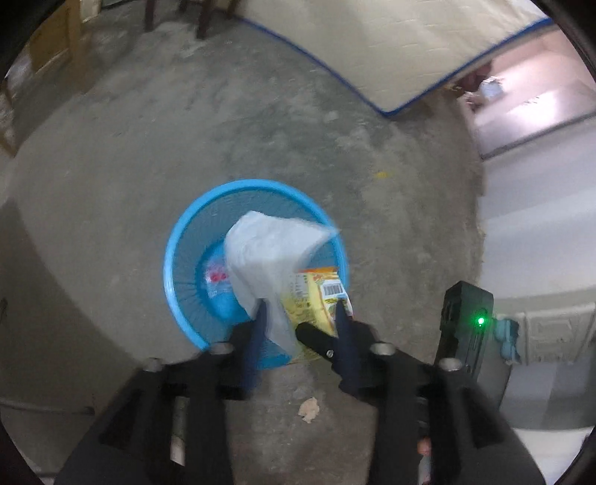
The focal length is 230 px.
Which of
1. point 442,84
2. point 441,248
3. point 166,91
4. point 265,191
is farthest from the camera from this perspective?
point 441,248

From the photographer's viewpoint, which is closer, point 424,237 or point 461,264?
point 424,237

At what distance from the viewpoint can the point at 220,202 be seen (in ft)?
0.91

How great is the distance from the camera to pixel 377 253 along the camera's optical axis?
0.66 m

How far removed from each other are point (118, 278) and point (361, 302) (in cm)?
59.4

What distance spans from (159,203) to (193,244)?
0.727 feet

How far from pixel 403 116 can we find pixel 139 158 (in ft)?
3.68

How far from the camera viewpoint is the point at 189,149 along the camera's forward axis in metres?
0.45

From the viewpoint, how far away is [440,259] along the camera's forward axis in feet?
2.74

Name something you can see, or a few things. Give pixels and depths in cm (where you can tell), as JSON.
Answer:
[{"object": "pale translucent plastic sheet", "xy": [268, 253]}, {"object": "grey concrete floor", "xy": [186, 130], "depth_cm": 45.5}]

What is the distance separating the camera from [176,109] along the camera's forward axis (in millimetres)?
445

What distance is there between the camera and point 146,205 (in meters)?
0.40

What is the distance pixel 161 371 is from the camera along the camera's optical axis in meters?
0.07

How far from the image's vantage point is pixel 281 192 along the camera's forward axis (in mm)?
317

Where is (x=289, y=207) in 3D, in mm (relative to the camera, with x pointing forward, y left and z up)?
(332, 13, 63)

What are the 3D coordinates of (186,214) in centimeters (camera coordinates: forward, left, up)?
(24.0, 12.9, 4.2)

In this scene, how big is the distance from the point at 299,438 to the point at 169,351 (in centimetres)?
40.3

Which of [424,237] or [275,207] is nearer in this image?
[275,207]
